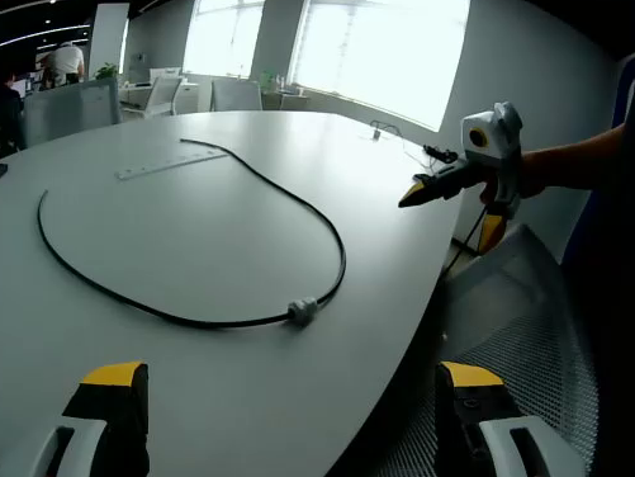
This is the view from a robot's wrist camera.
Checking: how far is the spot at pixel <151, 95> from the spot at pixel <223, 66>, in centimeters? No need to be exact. The spot at pixel <151, 95> and the spot at pixel <223, 66> sit about 205cm from each other.
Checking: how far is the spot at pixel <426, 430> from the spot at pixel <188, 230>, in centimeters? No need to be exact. The spot at pixel <426, 430> and the spot at pixel <188, 230> sit about 39cm from each other.
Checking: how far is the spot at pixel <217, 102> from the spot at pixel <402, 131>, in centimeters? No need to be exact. The spot at pixel <217, 102> and the spot at pixel <402, 131> sit about 163cm from each other.
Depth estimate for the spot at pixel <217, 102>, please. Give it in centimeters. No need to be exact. From the lens, the spot at pixel <217, 102> is about 164cm away.
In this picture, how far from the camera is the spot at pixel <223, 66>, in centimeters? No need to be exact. From the viewpoint of this photo, the spot at pixel <223, 66> is 343cm away.
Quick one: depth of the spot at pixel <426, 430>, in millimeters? From where the picture was taken, the spot at pixel <426, 430> is about 185mm away.
